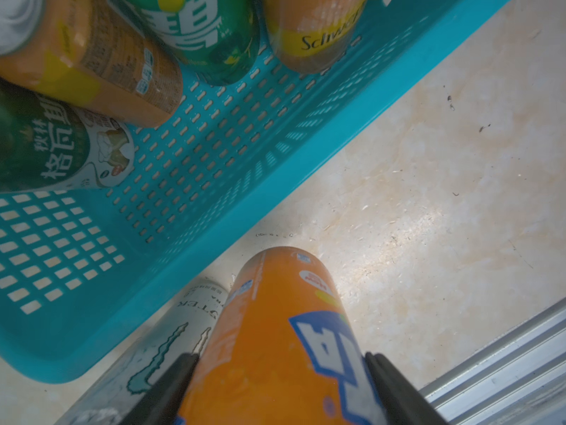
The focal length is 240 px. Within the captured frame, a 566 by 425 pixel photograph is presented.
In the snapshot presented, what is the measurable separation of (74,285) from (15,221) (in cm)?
5.9

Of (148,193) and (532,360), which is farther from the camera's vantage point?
(532,360)

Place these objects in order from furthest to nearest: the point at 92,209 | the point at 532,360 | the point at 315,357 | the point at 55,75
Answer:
the point at 532,360 → the point at 92,209 → the point at 55,75 → the point at 315,357

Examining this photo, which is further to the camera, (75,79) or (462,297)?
(462,297)

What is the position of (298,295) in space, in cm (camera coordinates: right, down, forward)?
(0.6, 3.1, 9.3)

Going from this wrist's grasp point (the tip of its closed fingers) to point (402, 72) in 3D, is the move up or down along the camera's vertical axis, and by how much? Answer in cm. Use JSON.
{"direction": "up", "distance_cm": 11.0}

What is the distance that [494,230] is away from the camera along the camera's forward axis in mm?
216

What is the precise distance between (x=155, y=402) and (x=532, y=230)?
11.73 inches

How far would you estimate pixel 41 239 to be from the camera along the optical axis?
6.67 inches

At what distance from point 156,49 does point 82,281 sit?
0.17m

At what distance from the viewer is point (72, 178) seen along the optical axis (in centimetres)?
15.3

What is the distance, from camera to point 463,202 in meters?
0.21

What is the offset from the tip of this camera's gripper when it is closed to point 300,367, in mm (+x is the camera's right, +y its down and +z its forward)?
(8, -16, -32)

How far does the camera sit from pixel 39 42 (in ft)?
0.31

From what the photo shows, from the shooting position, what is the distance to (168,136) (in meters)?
0.21

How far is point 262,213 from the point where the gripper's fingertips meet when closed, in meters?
0.06

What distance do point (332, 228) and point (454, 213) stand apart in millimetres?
106

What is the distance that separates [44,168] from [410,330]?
30.7cm

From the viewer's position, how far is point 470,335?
0.23 meters

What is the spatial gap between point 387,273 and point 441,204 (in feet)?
0.24

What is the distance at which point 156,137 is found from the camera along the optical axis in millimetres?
207

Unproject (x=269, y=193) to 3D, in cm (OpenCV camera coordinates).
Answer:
(-0.7, -0.8, 11.4)

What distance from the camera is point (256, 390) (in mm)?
55

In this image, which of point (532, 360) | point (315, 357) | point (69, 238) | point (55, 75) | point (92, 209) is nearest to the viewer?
point (315, 357)

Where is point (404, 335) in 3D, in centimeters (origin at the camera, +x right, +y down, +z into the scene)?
(11.8, 11.3, 23.3)

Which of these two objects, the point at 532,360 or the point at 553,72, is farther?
the point at 532,360

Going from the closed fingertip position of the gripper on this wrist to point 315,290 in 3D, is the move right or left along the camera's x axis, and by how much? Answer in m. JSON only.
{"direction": "right", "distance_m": 0.018}
